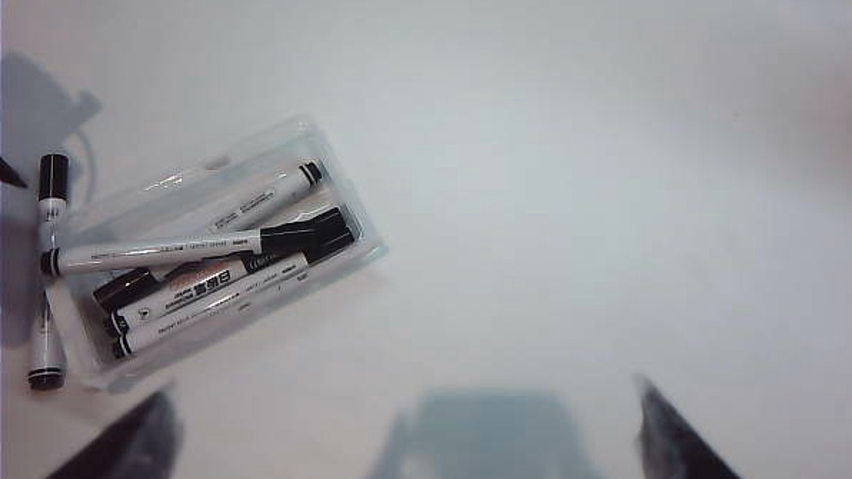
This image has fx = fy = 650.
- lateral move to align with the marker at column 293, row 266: 9.9 cm to the left
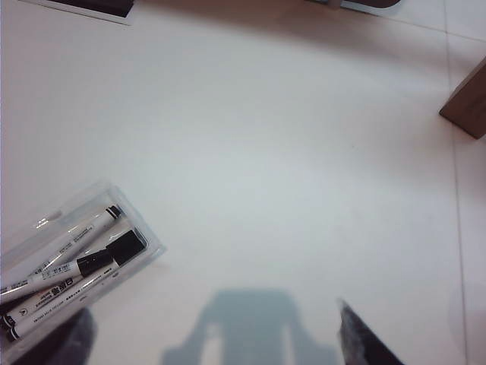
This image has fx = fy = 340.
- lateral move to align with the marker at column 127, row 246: 12.4 cm to the left
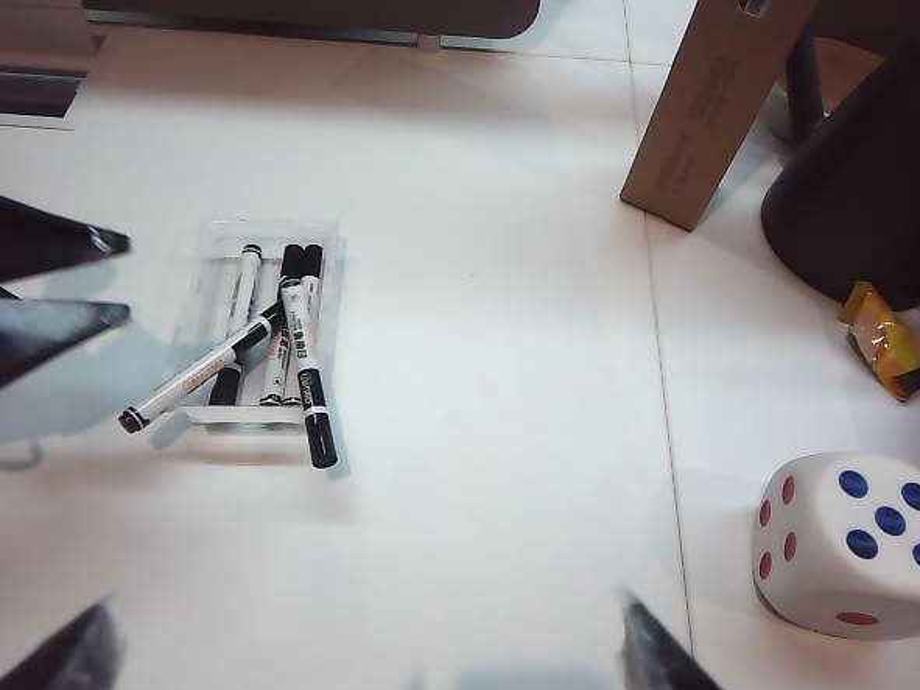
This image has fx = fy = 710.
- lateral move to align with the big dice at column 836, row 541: 21.2 cm to the right
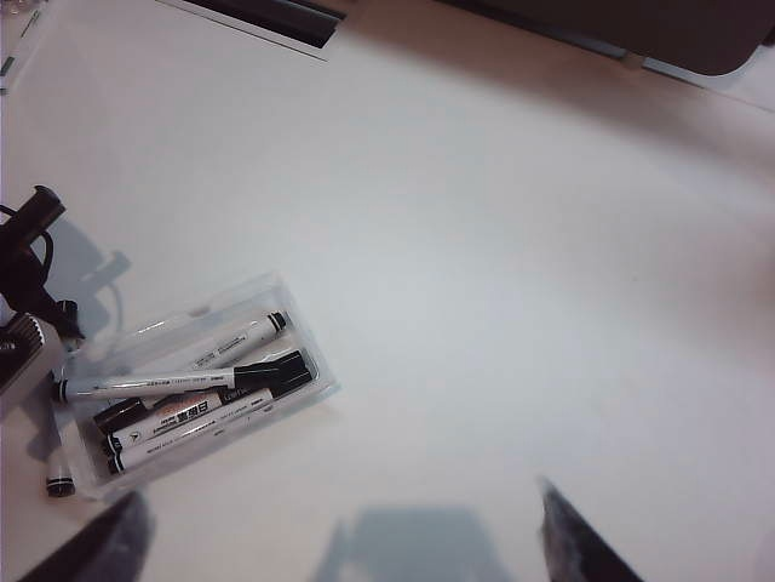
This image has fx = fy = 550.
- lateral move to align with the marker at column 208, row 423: 12.7 cm to the left
